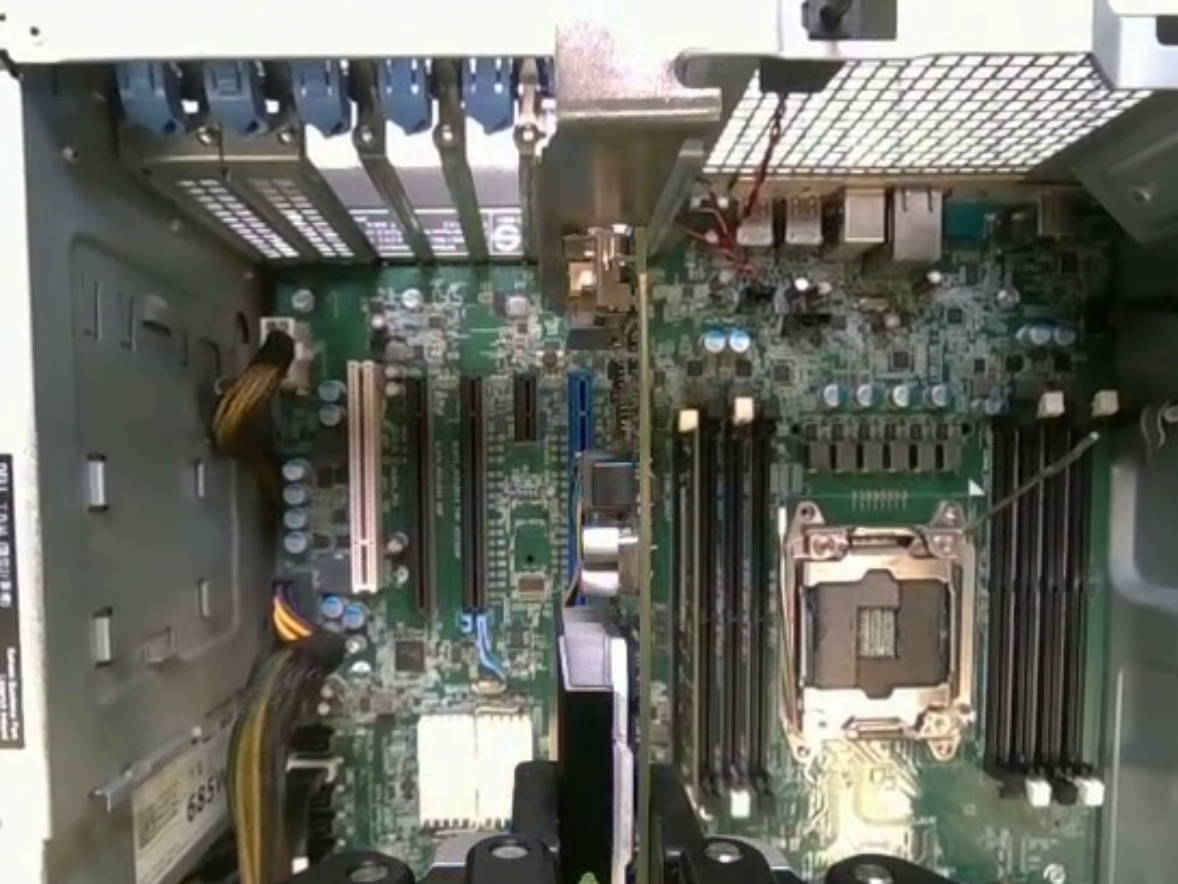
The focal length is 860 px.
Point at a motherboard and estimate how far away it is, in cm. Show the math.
Position in the image: (861, 681)
Edges: (278, 558), (1101, 563)
Size in the image = sqrt((1101 - 278)^2 + (563 - 558)^2) = 823 px
True size: about 32.0 cm
Distance = focal length * true size / size in the image = 860 * 32.0 / 823 = 33.4 cm
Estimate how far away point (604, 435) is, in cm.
32.3
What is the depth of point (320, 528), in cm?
32.5
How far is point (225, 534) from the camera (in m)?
0.291
